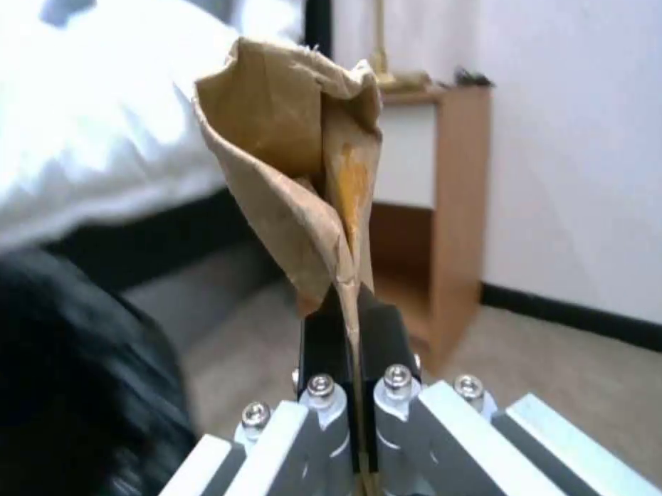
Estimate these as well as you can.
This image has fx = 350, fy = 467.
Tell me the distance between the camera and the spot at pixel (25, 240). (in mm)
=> The spot at pixel (25, 240) sits 511 millimeters from the camera.
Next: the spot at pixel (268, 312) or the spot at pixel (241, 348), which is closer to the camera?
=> Depth-wise, of the spot at pixel (268, 312) and the spot at pixel (241, 348), the nearer is the spot at pixel (241, 348).
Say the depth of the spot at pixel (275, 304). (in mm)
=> From where the picture was taken, the spot at pixel (275, 304) is about 1017 millimeters away.
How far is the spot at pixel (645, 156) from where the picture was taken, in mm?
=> By my estimate, the spot at pixel (645, 156) is 691 millimeters from the camera.
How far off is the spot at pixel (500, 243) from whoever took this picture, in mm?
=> The camera's distance to the spot at pixel (500, 243) comes out to 891 millimeters.
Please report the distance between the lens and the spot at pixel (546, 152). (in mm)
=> By my estimate, the spot at pixel (546, 152) is 792 millimeters from the camera.
